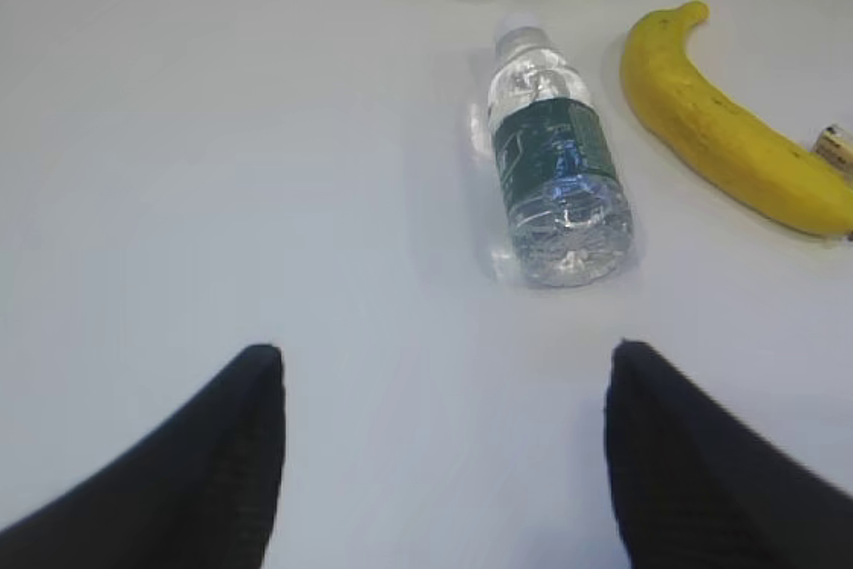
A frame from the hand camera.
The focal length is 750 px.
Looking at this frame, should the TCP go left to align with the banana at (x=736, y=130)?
No.
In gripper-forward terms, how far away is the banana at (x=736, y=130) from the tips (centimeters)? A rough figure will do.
About 29 cm.
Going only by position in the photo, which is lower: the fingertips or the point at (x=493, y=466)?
The point at (x=493, y=466).
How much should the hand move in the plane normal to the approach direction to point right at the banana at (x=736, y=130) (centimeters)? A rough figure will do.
Right by 16 cm; down by 4 cm.
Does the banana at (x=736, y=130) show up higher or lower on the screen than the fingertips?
Higher.
